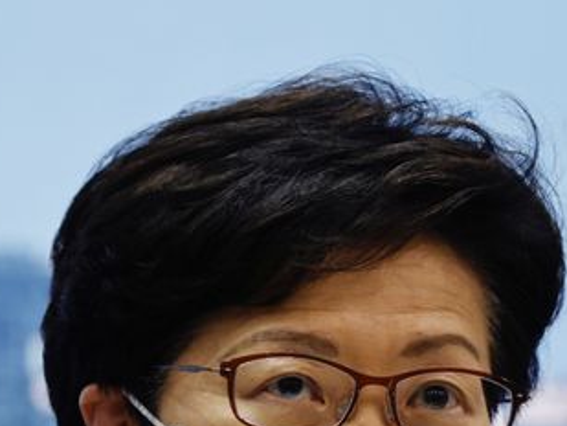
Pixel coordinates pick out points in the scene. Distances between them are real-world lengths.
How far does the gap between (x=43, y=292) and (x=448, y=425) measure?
285 centimetres

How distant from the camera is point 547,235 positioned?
9.30 ft

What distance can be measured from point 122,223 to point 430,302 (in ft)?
0.69

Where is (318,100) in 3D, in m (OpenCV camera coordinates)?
(0.02, -0.08, 2.71)

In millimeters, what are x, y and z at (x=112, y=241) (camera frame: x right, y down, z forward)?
(-114, 19, 2663)

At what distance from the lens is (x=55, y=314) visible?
2.84 metres

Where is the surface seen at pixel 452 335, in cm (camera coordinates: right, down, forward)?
(11, 8, 264)

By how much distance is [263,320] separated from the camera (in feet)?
8.48

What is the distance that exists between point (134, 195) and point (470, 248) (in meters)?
0.24

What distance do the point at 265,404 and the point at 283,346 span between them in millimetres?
51

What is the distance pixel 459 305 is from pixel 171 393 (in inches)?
7.9

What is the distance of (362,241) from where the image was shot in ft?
8.44

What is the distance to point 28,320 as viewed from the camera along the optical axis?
17.8ft

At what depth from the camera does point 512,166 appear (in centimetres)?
280

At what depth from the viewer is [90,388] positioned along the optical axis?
9.10ft

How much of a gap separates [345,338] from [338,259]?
0.05 meters

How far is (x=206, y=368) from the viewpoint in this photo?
263cm

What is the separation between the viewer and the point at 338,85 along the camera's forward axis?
277 centimetres
